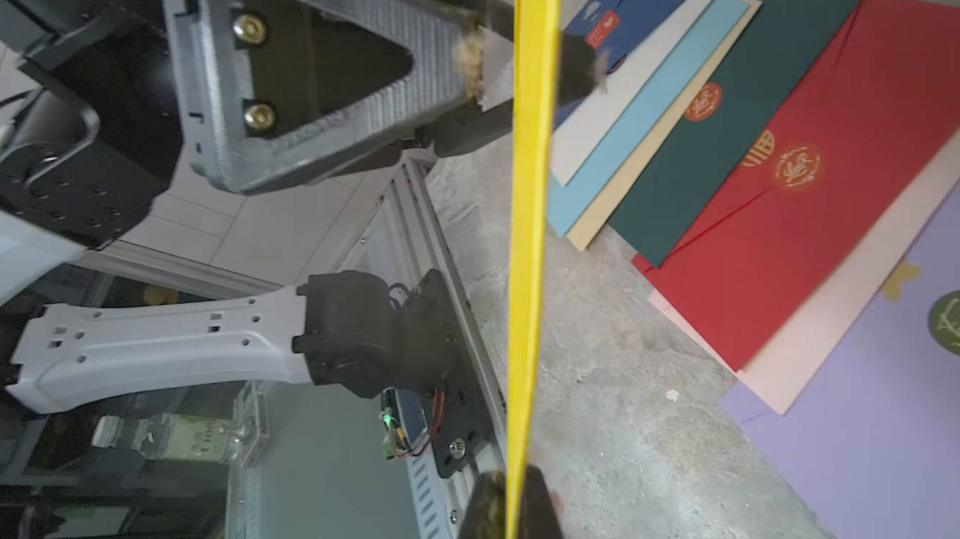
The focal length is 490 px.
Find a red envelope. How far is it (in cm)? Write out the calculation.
Location: (914, 60)
Endpoints: (784, 103), (893, 199)
Span in the image = sqrt((893 - 784)^2 + (199 - 103)^2) = 145 px
Physical span: about 8.8 cm
Distance = focal length * physical span / span in the image = 490 * 8.8 / 145 = 29.7 cm
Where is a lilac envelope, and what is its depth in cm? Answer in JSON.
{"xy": [919, 440], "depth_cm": 22.9}
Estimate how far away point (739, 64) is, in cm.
36.6
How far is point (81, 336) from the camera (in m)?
0.370
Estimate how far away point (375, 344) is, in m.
0.422
